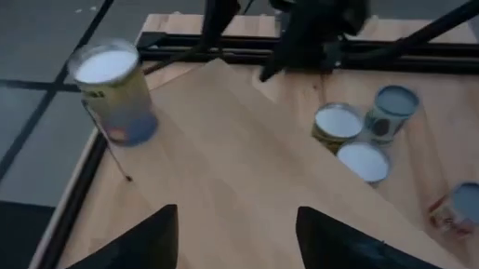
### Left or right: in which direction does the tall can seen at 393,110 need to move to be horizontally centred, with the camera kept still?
Left

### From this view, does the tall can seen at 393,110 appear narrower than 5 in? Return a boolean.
True

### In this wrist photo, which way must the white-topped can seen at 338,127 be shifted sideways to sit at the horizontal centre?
Left

